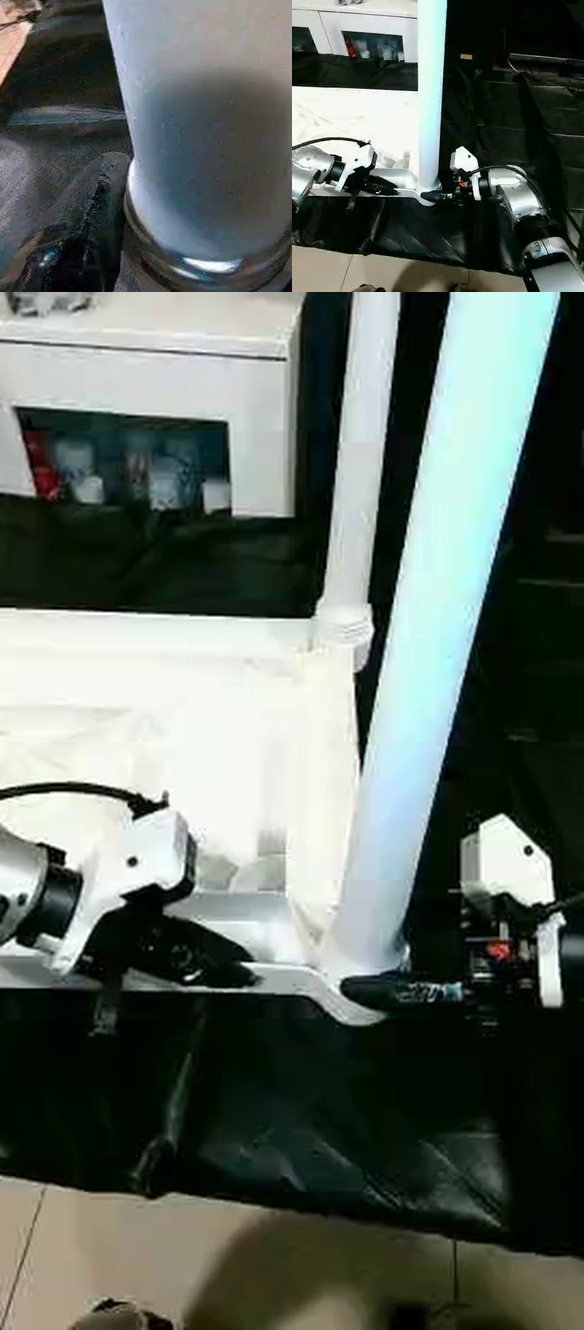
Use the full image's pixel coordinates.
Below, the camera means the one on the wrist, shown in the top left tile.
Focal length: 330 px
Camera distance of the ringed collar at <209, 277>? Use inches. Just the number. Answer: 3.0
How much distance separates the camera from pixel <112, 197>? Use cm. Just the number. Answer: 8.5
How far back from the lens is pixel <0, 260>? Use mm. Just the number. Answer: 148
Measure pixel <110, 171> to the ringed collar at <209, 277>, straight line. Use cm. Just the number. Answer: 3.7
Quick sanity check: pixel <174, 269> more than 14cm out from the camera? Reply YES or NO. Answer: NO
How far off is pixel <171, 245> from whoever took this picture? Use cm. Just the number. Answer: 7.9
